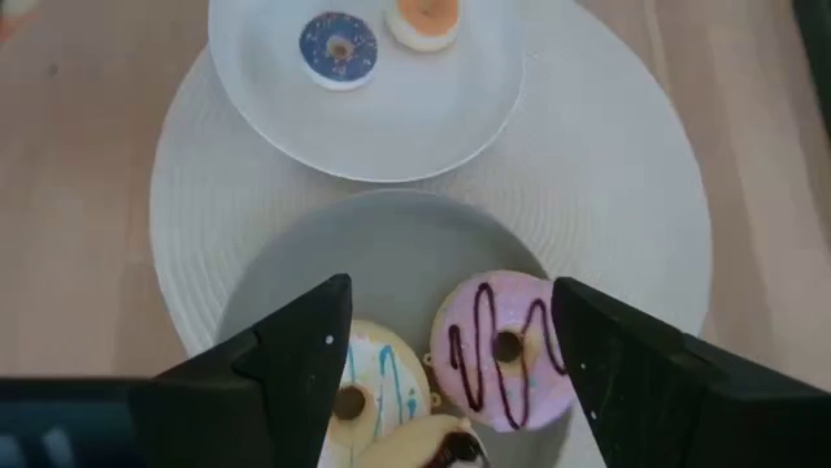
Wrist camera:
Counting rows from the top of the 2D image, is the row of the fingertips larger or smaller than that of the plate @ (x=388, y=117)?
Larger
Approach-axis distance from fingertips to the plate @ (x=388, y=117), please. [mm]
181mm
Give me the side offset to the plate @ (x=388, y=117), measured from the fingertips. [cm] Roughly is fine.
Left 3cm
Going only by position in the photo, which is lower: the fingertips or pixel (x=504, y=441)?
Pixel (x=504, y=441)
